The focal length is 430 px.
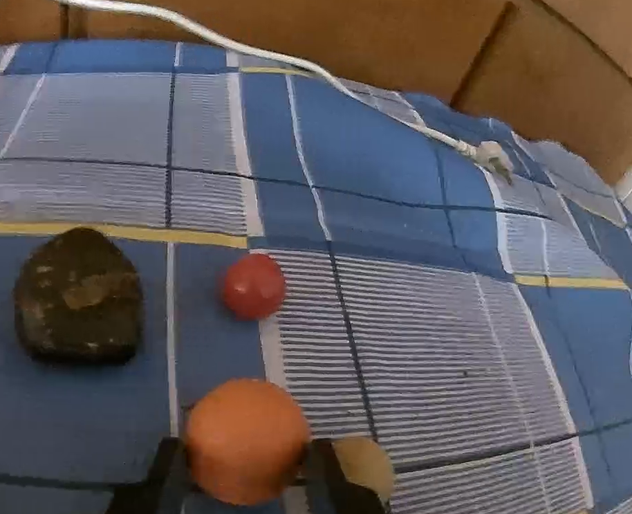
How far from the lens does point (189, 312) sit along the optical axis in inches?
6.42

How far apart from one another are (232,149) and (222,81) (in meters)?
0.072

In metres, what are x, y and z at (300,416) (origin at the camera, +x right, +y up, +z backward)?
(-0.004, -0.047, -0.119)

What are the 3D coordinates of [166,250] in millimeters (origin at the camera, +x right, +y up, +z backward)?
(-65, 4, -178)

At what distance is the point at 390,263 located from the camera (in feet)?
0.740

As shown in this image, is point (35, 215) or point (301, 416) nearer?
point (301, 416)

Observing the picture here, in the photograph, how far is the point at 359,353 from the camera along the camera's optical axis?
0.182 meters

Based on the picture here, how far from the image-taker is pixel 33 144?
191mm

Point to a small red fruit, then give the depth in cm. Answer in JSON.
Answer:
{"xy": [254, 286], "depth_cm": 16.2}

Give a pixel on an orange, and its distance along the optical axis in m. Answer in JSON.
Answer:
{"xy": [247, 431], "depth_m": 0.106}

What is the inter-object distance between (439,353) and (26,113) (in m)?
0.271

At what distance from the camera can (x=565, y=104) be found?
457mm

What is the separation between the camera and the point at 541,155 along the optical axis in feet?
1.537

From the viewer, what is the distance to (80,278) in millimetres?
124

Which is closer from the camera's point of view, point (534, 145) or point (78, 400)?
point (78, 400)

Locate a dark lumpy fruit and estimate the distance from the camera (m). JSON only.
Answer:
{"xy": [79, 299], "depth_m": 0.121}

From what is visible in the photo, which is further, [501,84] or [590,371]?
[501,84]

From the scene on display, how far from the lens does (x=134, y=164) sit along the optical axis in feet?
0.678

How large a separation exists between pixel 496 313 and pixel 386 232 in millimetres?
81

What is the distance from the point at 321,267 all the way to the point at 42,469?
149mm
